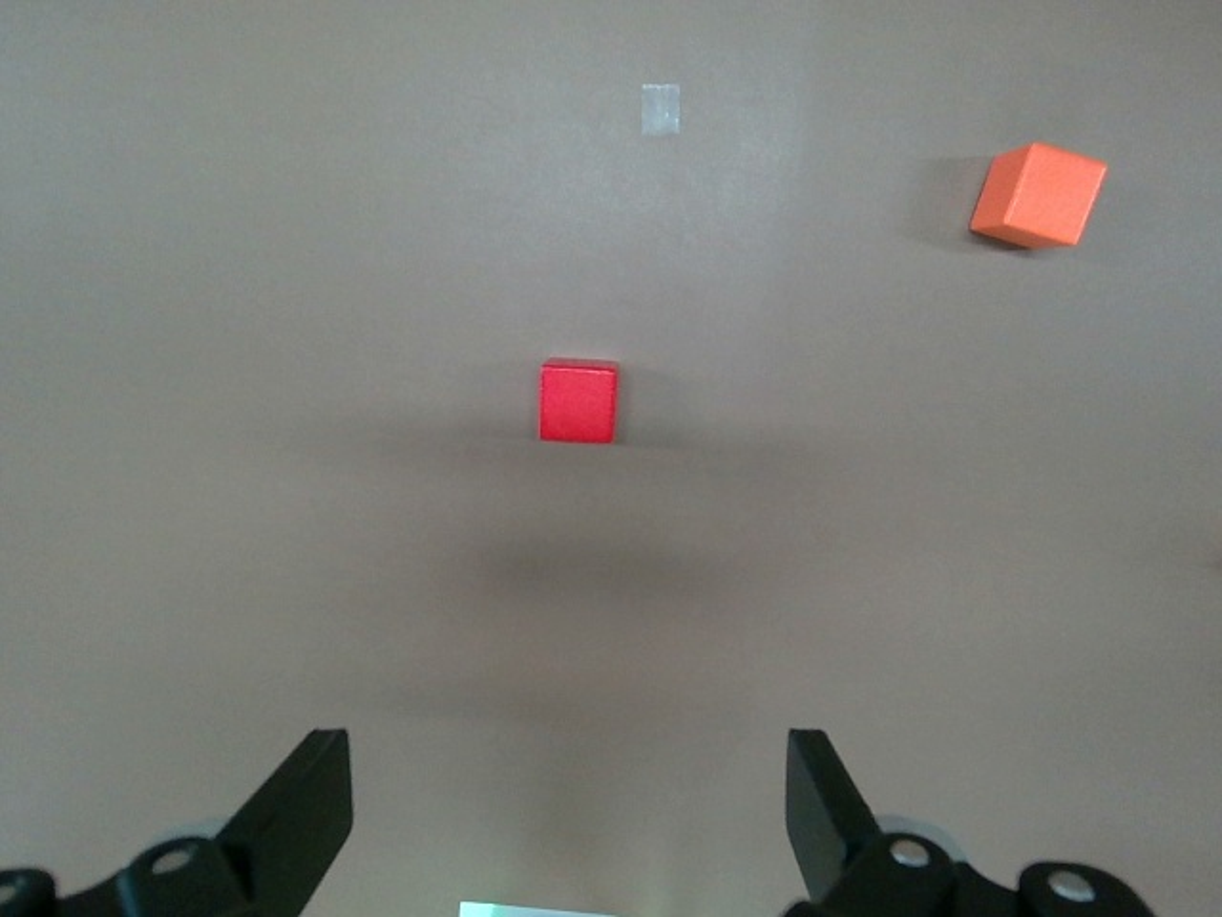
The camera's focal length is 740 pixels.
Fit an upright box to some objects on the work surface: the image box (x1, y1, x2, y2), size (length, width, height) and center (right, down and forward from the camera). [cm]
orange cube: [970, 143, 1107, 248], [5.7, 5.6, 4.5], [26.3, -16.3, 46.4] cm
red cube: [538, 357, 619, 443], [5.1, 4.9, 4.7], [-2.0, -4.1, 49.8] cm

